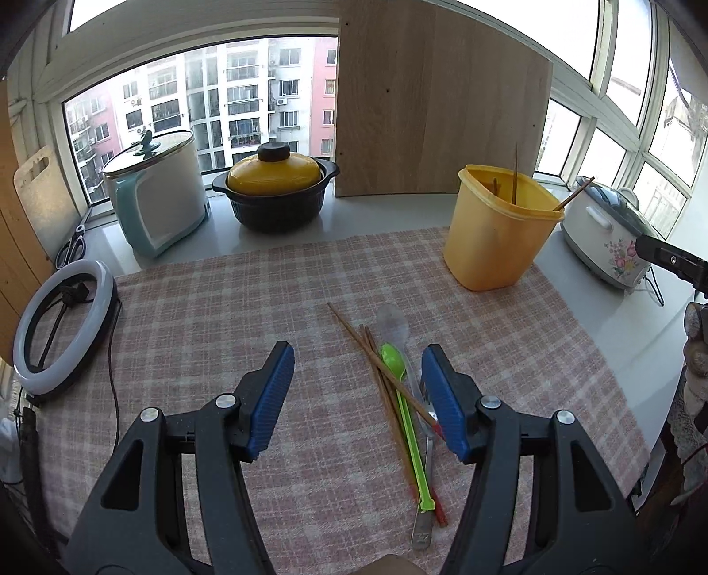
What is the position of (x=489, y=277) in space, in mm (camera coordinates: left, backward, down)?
(-176, -328, -2)

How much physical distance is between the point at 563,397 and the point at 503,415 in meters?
0.288

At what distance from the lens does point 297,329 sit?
0.940 feet

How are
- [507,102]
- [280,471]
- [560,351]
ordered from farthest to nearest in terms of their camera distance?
[507,102] > [560,351] > [280,471]

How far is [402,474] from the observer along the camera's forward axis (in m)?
0.188

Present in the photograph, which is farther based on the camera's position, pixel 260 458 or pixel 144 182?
pixel 144 182

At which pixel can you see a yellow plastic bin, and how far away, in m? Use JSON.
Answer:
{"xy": [496, 235], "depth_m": 0.275}

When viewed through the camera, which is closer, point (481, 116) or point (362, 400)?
point (362, 400)

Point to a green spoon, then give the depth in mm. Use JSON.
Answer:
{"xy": [394, 360], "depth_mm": 265}

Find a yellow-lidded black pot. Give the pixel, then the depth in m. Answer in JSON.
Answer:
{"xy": [275, 190], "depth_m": 0.346}

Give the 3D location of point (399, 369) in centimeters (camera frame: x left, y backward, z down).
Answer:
(-4.4, -25.7, 8.9)

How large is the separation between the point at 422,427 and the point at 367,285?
184 mm

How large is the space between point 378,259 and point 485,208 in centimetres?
16.4

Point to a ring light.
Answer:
(58, 323)

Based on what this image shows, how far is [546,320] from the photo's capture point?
321 mm

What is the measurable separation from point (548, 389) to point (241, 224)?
501mm

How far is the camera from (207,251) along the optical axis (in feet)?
1.186

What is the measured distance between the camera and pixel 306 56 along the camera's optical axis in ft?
1.324

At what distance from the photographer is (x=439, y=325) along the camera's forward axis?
30.7cm

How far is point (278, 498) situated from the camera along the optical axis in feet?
0.537

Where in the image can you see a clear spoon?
[392,323]

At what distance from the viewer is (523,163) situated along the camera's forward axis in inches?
22.28
